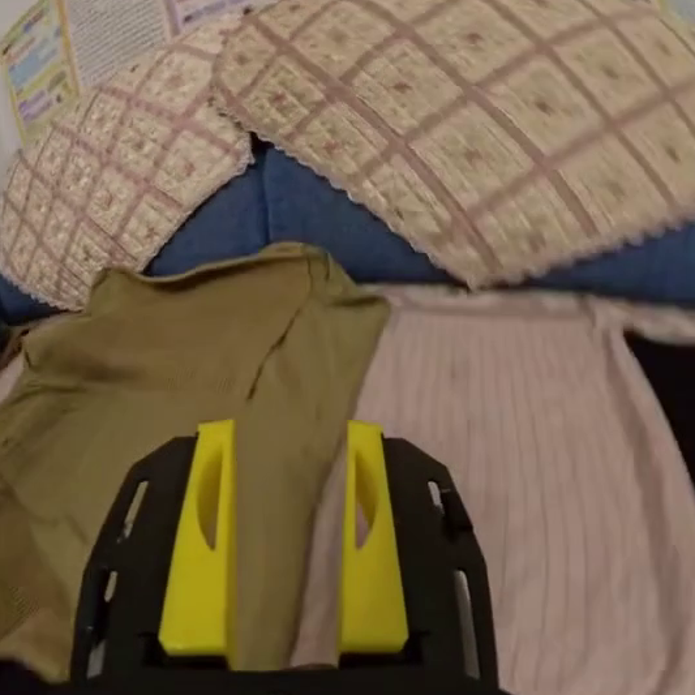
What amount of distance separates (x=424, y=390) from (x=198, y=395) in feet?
1.209

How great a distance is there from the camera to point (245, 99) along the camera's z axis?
2.707 feet

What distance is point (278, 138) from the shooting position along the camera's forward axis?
826mm

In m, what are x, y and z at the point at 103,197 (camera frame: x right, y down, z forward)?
(-0.710, -0.494, 0.929)

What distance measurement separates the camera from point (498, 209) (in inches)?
26.92

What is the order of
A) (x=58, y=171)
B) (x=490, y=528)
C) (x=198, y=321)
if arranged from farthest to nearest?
(x=58, y=171), (x=198, y=321), (x=490, y=528)

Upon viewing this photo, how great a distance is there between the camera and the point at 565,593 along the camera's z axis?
0.280 m

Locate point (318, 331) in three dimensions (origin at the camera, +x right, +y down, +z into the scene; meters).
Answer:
(-0.055, -0.031, 0.711)

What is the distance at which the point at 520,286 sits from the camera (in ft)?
2.484

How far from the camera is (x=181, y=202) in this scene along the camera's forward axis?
886 mm

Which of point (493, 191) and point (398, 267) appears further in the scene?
point (398, 267)

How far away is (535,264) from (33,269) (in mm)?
1578

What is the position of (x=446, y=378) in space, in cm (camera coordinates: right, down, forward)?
(15.7, 4.5, 57.3)

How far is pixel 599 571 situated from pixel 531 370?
34.0cm

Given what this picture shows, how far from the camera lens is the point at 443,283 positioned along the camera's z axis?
2.691ft

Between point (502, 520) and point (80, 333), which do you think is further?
point (80, 333)

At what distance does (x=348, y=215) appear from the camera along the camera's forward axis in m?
0.783

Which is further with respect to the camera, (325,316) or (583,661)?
(325,316)

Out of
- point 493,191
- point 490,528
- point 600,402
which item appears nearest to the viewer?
point 490,528

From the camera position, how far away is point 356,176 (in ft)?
2.457

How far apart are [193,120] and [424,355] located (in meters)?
0.855

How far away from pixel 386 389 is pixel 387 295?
1.056 feet

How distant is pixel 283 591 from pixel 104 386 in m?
0.584
